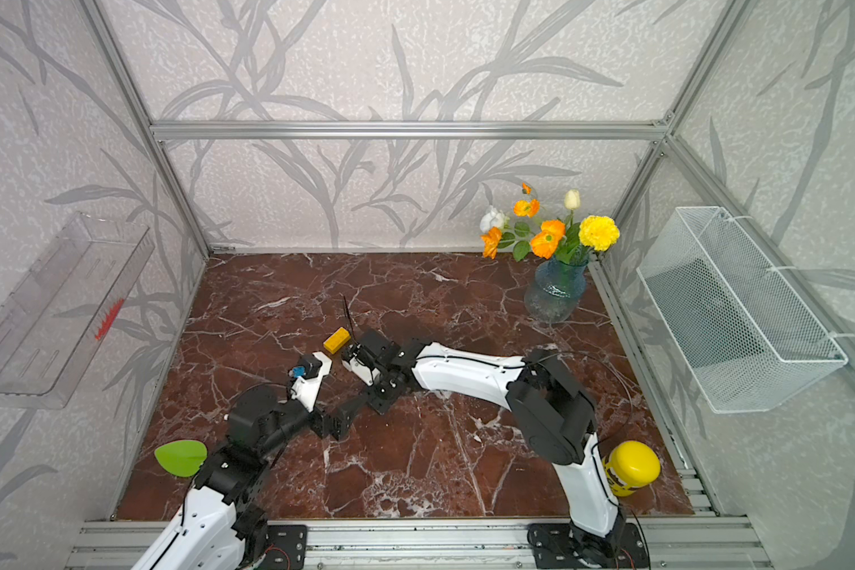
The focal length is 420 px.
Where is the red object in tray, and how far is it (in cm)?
(105, 327), 67.5 cm
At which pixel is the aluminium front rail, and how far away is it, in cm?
(684, 549), 76.6 cm
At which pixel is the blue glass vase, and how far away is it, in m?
(557, 289), 0.993 m
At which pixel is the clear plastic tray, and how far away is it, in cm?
(29, 347), 65.4 cm
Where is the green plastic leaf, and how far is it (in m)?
(181, 458), 0.847 m
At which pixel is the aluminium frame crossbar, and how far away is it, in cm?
(616, 130), 95.7 cm
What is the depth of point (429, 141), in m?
1.008
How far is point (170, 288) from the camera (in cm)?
109.7
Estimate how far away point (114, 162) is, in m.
0.874
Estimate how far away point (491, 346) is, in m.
1.033
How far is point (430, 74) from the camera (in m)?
0.892
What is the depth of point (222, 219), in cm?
118.6
